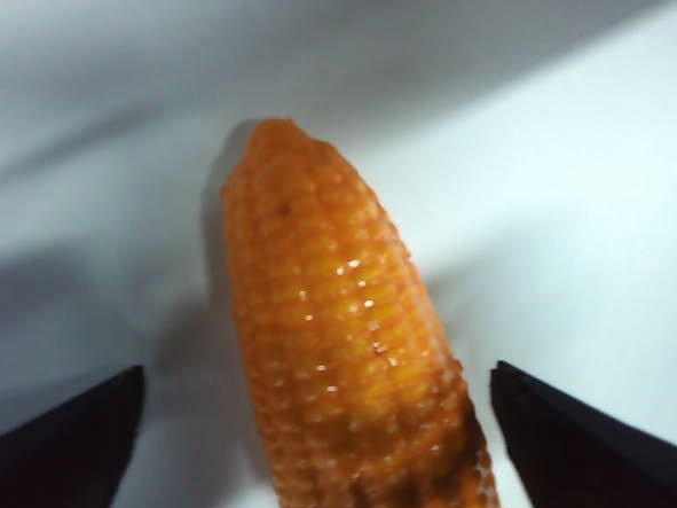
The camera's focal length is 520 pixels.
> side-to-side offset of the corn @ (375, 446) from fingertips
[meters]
right 0.012
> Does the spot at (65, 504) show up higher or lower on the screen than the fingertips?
lower
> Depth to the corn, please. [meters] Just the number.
0.108
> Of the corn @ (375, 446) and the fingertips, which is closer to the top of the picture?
the fingertips
